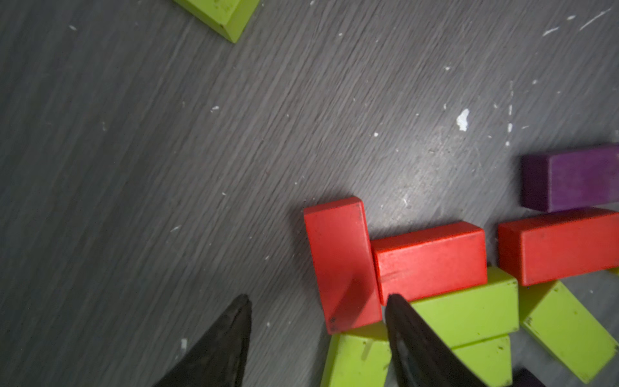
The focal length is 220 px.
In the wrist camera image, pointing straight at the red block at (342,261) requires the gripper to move up.
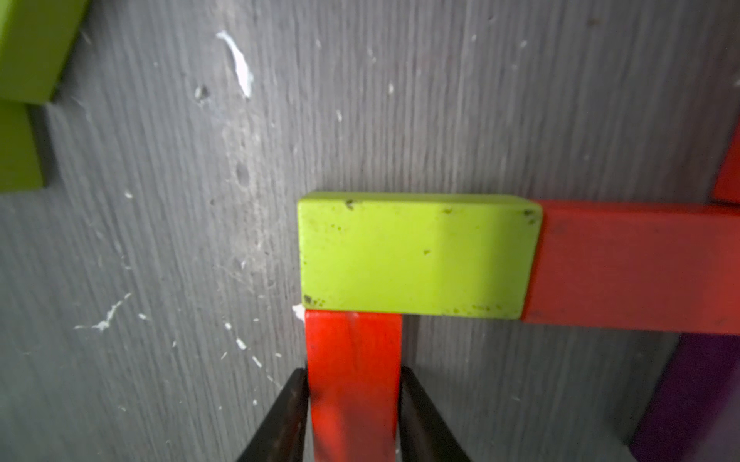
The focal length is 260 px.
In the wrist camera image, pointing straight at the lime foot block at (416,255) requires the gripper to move up.
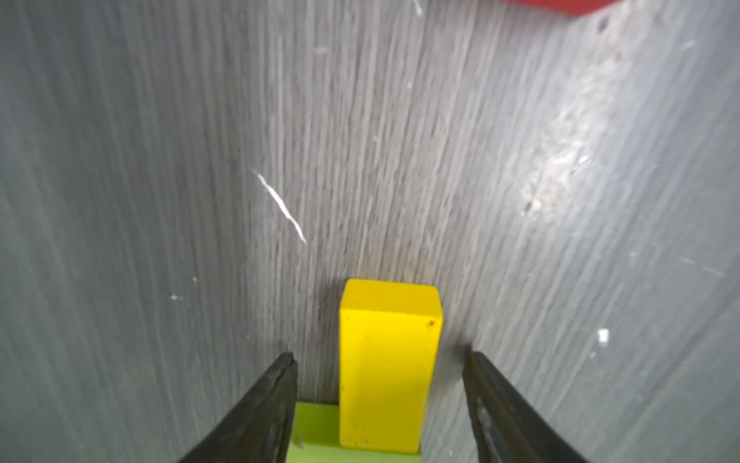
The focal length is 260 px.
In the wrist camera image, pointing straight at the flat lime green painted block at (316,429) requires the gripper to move down.
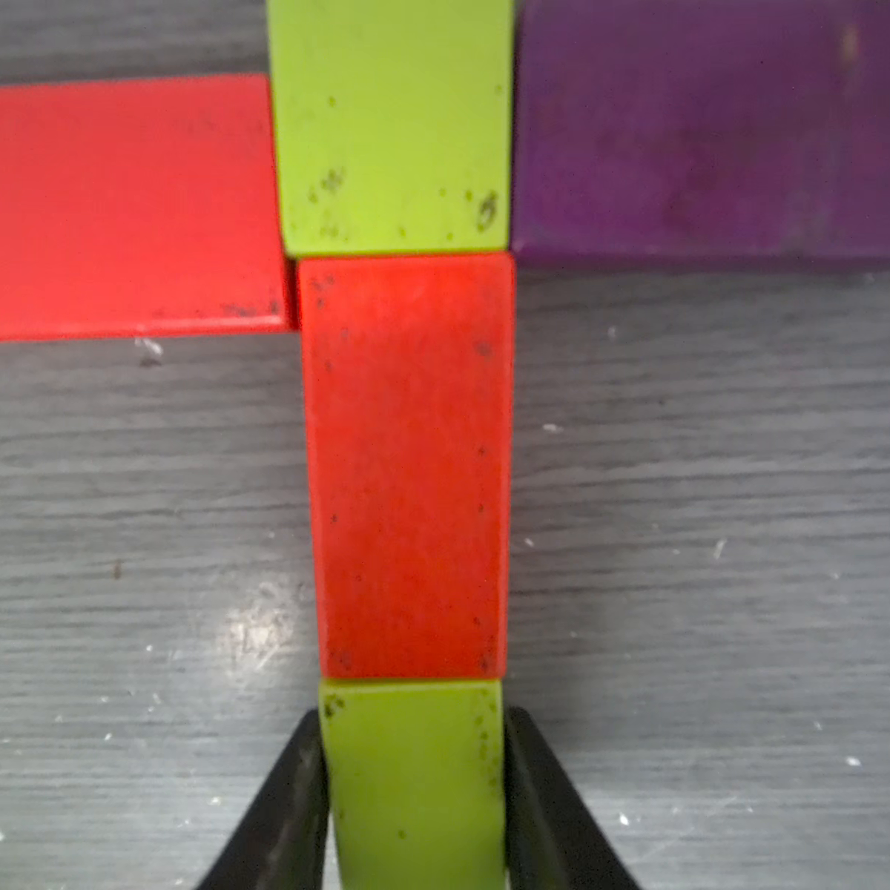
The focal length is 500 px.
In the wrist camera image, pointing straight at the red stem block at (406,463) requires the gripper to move up.
